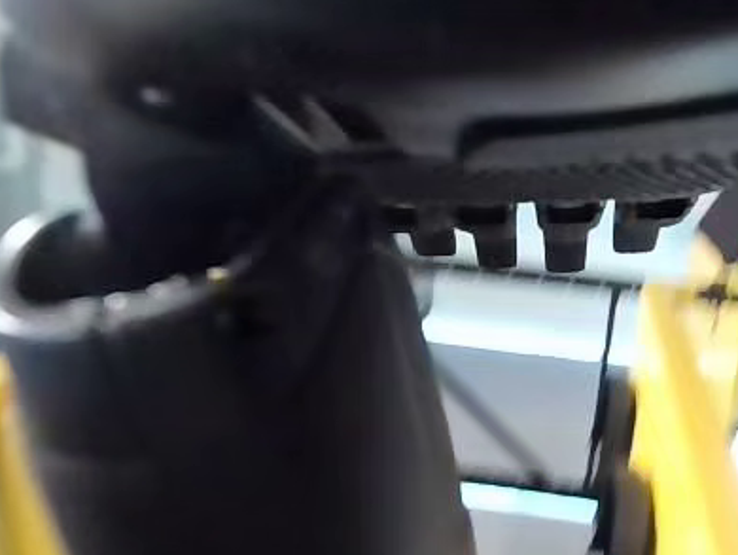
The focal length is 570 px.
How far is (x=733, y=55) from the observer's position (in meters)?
0.047

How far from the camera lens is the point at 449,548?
65 millimetres

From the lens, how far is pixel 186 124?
5.8 cm

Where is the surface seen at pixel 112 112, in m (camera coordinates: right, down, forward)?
(-0.022, -0.014, 0.057)

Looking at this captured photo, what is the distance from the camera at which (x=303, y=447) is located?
0.171 ft

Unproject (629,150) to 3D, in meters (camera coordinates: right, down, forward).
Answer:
(0.028, -0.014, 0.059)

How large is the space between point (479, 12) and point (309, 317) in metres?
0.029

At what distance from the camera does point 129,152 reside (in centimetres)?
5.8

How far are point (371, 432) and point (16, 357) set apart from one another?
29 mm

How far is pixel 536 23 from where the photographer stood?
0.152ft

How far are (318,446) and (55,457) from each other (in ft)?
0.066

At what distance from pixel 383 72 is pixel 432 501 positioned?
1.74 inches

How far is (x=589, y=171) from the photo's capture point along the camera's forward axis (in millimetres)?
65

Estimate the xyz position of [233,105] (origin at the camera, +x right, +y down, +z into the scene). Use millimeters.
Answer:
(-12, -16, 57)

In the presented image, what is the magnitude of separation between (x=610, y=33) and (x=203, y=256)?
0.136ft

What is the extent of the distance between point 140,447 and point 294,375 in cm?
1.3

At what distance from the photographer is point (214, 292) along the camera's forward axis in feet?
0.157

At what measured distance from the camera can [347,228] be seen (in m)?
0.057
